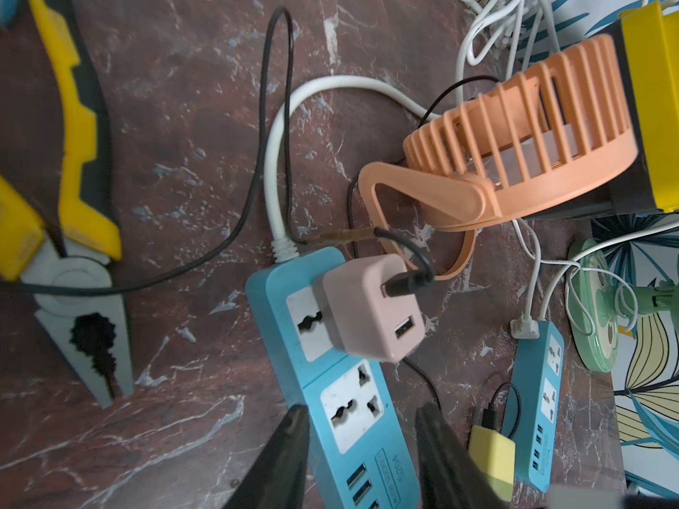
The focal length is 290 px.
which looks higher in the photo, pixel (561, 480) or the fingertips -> The fingertips
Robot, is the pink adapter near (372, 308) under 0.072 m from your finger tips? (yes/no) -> Yes
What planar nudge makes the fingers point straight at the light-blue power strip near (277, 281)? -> 0.040 m left / 0.014 m up
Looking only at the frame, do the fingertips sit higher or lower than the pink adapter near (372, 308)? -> Lower
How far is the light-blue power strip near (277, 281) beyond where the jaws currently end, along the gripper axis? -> Approx. 0.055 m
